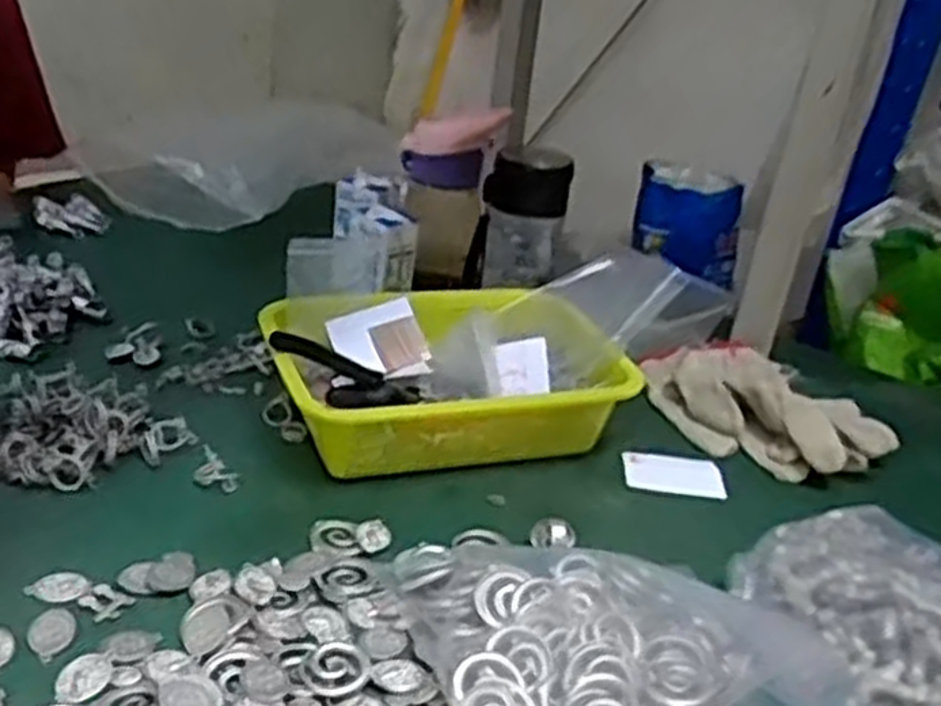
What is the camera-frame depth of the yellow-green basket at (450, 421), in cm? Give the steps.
Edge pixels: (288, 397), (632, 361)
Physical span across the line of sight ≈ 27.2 cm
Apparent span = sqrt((632 - 288)^2 + (397 - 361)^2) = 346 px
Focal length ≈ 1010 px
Depth = focal length * physical span / apparent span = 1010 * 27.2 / 346 = 79.4 cm
